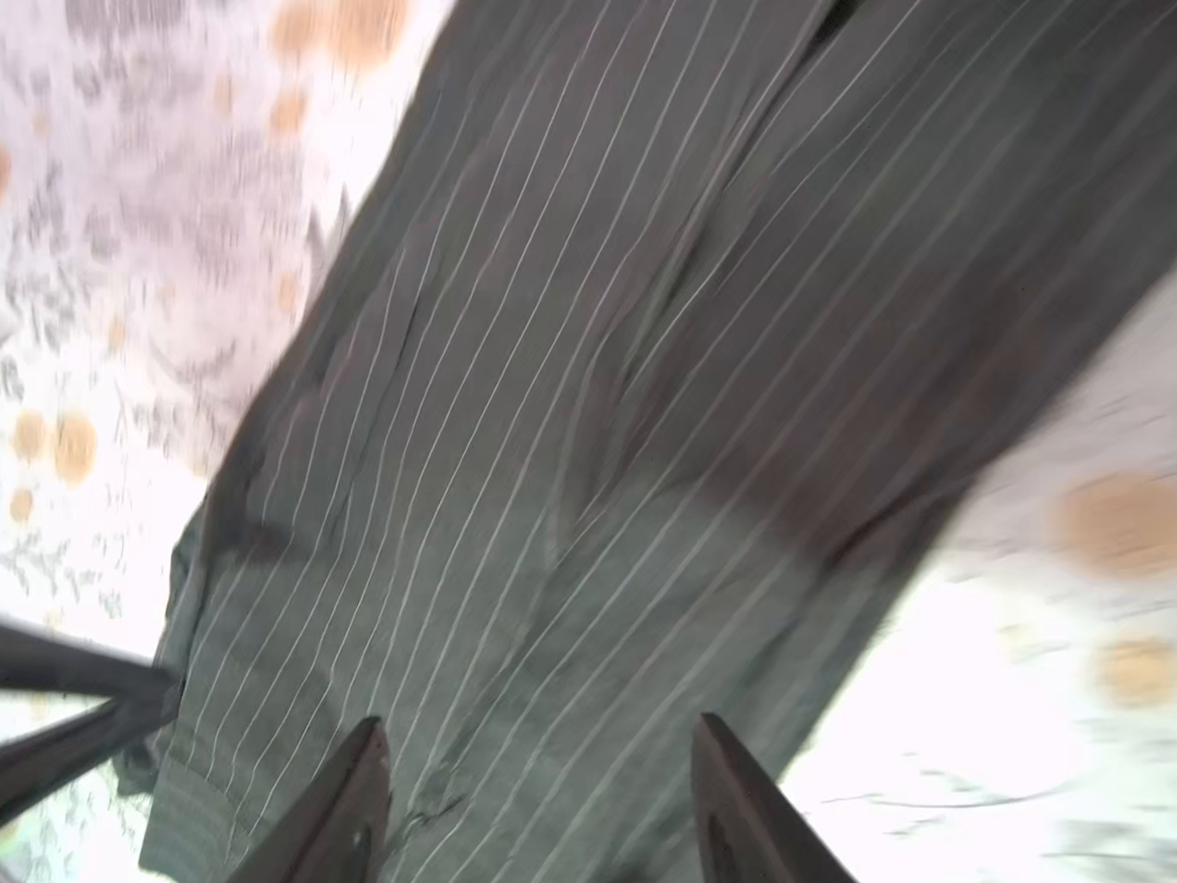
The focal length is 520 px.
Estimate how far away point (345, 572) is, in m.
0.225
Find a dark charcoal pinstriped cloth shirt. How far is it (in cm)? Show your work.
Location: (742, 253)
Edges: (378, 181), (906, 577)
Size in pixels = sqrt((906 - 378)^2 + (577 - 181)^2) = 660 px
Physical size ≈ 24.9 cm
Depth = focal length * physical size / size in pixels = 520 * 24.9 / 660 = 19.6 cm
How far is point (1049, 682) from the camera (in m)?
0.153
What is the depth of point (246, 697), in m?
0.235
